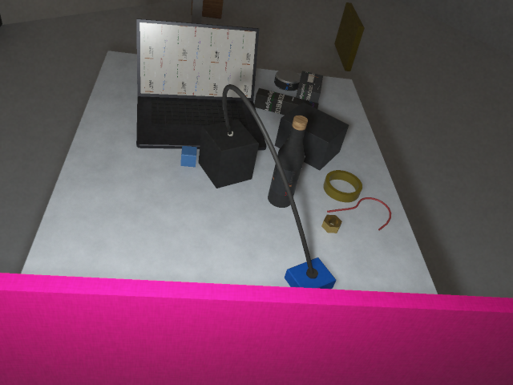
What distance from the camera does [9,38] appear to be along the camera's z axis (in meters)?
2.80

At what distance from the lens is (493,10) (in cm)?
385.4

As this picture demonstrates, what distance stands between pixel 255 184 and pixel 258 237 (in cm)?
17.1

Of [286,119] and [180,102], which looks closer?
[286,119]

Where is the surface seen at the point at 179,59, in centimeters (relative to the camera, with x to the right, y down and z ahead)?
(-21.9, -37.5, 131.2)

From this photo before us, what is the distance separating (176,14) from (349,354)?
331.6 cm

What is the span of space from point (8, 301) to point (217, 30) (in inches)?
40.46

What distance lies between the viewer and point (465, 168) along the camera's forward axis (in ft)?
8.39

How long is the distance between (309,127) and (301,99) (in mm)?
216

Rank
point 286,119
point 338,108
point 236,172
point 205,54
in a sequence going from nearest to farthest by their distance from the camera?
1. point 236,172
2. point 286,119
3. point 205,54
4. point 338,108

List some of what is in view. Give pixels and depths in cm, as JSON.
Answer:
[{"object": "laptop", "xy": [192, 80], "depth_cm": 134.1}]

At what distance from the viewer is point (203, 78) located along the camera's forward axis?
134.5cm

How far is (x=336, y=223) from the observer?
3.529 ft

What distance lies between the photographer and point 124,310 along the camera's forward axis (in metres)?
0.47

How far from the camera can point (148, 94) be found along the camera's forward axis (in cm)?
133.0

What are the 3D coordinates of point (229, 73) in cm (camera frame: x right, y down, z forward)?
(-7.9, -34.8, 135.6)

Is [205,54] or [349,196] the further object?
[205,54]

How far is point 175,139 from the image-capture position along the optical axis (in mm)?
1208
